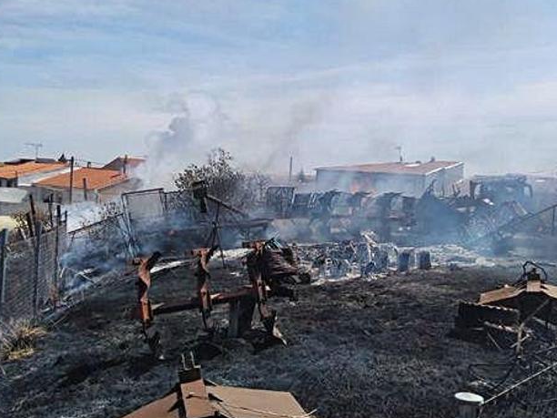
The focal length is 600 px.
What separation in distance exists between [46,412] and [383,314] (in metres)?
6.83

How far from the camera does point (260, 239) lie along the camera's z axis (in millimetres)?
23010

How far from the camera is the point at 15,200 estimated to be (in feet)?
107

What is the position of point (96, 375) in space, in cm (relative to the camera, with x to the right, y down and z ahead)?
(-265, 243, 877)

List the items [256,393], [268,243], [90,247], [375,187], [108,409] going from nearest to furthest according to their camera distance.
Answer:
[256,393] < [108,409] < [268,243] < [90,247] < [375,187]

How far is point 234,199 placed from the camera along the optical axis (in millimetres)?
27982

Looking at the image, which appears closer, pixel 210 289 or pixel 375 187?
pixel 210 289

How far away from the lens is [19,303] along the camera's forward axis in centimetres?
1028

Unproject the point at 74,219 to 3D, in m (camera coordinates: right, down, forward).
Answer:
(-8.72, 0.43, 25.64)

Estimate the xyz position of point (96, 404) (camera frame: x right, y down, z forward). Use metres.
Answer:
(-2.31, 2.49, 7.65)

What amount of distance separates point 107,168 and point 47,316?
43.8 meters

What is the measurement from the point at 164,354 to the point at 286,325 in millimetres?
2568

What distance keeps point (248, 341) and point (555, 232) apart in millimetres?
23543

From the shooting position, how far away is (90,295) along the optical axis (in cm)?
1466

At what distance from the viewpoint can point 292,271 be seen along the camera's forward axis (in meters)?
11.9

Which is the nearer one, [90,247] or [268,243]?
[268,243]

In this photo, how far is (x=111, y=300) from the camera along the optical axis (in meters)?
14.0

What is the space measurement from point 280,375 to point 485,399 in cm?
271

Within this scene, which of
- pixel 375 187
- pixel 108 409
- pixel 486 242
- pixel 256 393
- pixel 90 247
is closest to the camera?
pixel 256 393

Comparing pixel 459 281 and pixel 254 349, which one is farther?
pixel 459 281

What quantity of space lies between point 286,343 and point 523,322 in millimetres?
3734

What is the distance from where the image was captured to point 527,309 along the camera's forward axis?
10328 mm

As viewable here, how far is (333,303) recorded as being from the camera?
13.2 metres
